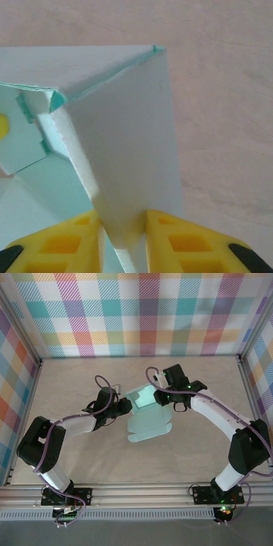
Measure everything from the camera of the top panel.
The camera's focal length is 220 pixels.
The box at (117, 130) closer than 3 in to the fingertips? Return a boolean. true
